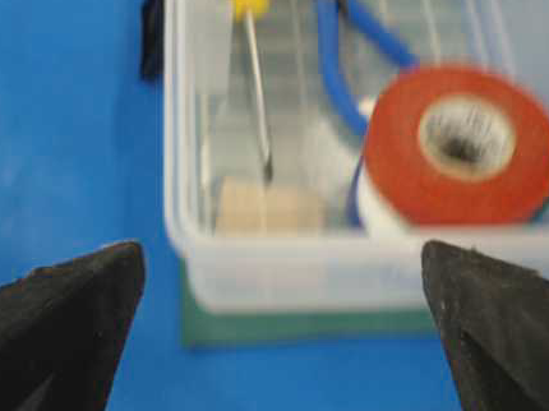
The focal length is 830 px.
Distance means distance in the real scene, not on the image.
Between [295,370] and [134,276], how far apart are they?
0.679 ft

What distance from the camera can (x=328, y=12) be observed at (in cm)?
44.1

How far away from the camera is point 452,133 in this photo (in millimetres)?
326

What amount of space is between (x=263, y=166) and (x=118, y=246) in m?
0.25

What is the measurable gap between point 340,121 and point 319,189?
1.66 inches

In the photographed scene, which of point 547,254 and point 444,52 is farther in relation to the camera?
point 444,52

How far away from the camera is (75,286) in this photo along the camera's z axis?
0.398 feet

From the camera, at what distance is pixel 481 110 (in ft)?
1.06

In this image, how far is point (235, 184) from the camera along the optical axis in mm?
391

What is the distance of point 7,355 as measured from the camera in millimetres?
97

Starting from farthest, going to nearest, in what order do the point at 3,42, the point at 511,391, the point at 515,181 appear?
the point at 3,42
the point at 515,181
the point at 511,391

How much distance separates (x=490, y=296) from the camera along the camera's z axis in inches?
4.57

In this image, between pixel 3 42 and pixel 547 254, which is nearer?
pixel 547 254

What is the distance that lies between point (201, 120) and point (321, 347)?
0.13 meters

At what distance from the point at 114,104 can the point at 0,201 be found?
0.07m

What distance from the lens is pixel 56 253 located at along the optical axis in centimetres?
36.7

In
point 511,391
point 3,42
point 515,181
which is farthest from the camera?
point 3,42

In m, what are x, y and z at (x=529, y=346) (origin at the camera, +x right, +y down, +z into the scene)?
(0.032, 0.018, 0.102)

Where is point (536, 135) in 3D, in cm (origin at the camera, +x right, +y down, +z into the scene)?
(10.0, -2.7, 31.6)

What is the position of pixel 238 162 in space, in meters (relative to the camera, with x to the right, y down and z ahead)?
(-0.017, -0.020, 0.398)

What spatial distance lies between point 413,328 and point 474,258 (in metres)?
0.23

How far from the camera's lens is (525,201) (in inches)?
11.76

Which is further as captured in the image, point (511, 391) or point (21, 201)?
point (21, 201)
